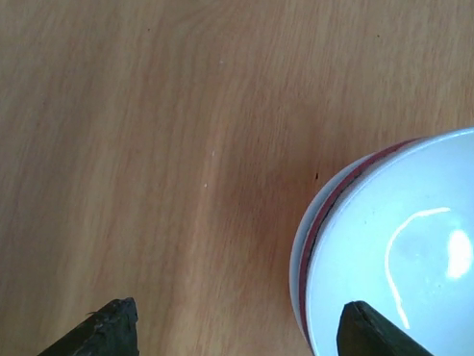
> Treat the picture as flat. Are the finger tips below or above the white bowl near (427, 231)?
below
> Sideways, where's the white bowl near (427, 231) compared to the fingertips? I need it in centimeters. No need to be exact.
8 cm to the right
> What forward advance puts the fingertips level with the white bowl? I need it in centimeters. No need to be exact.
~7 cm
